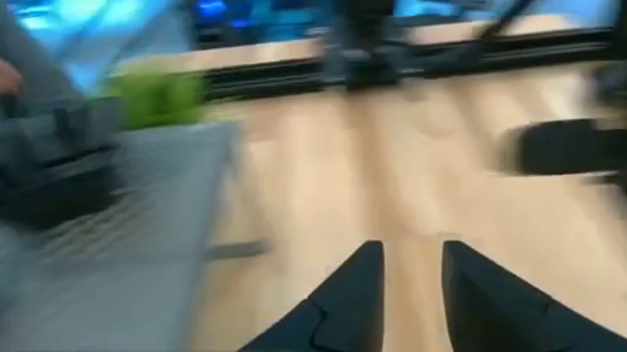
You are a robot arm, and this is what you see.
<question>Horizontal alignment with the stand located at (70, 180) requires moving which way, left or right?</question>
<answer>left</answer>
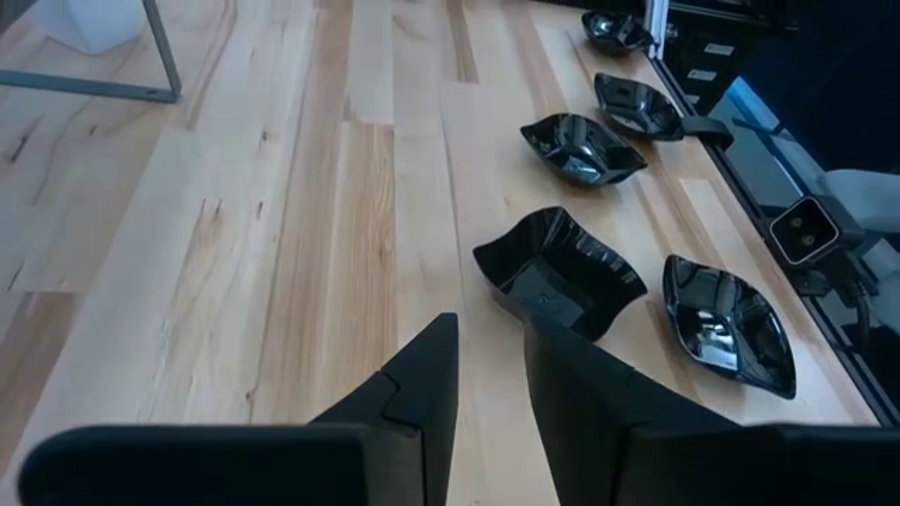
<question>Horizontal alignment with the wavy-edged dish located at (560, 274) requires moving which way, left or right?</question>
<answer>right</answer>
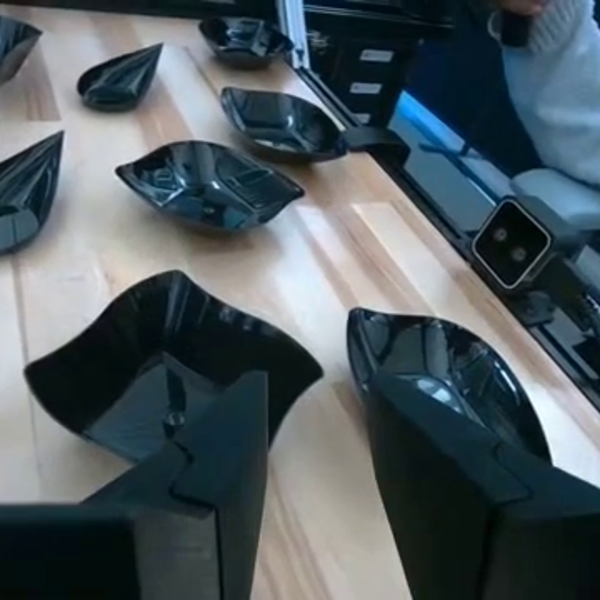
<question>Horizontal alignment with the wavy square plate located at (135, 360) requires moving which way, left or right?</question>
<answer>left</answer>
